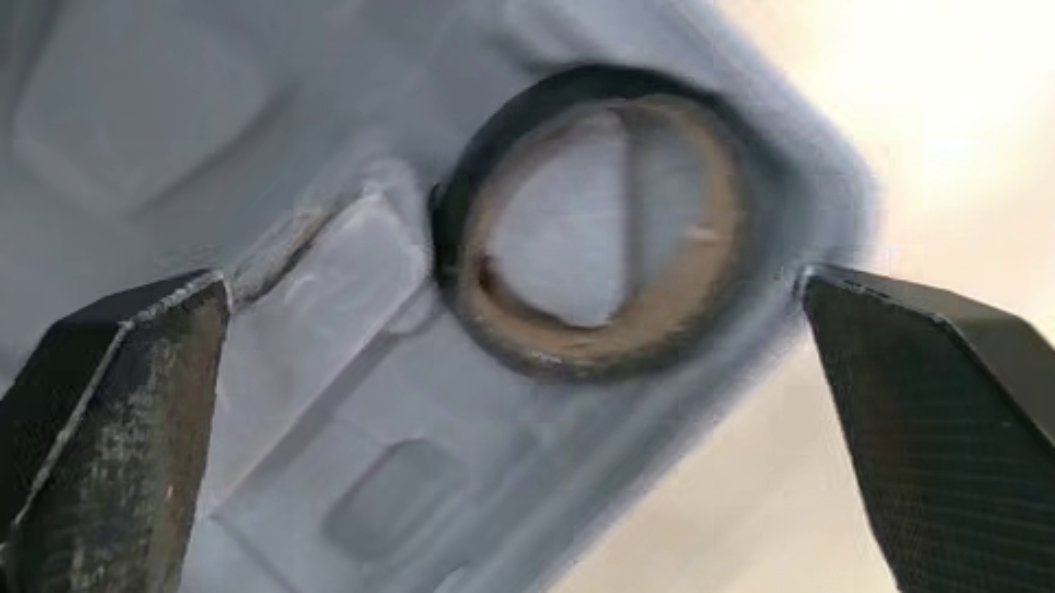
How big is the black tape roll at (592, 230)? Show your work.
Actual span ~ 4.5 cm
Endpoints: (503, 362), (688, 90)
Span in pixels = sqrt((688 - 503)**2 + (362 - 90)**2) = 329 px
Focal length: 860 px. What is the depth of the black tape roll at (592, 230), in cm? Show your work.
Depth = focal length * actual span / span in pixels = 860 * 4.5 / 329 = 11.8 cm
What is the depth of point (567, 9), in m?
0.107
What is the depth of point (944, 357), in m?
0.073
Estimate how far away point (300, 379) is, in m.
0.123
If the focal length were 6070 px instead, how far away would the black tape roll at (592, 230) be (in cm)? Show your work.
Depth = focal length * actual span / span in pixels = 6070 * 4.5 / 329 = 83.0 cm
